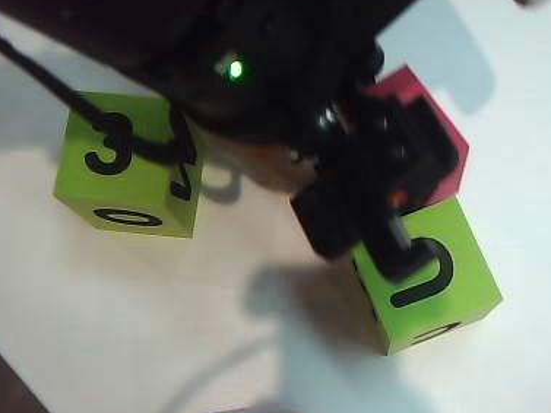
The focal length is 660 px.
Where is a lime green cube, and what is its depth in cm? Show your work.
Pixel: (452, 292)
Edge pixels: (369, 296), (480, 252)
Size in pixels = √((480 − 369)² + (296 − 252)²) = 119 px
Real size ≈ 5.1 cm
Distance from the camera = focal length × real size / size in pixels = 660 × 5.1 / 119 = 28.3 cm
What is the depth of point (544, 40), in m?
0.36
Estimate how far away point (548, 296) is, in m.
0.33
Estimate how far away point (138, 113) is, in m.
0.30
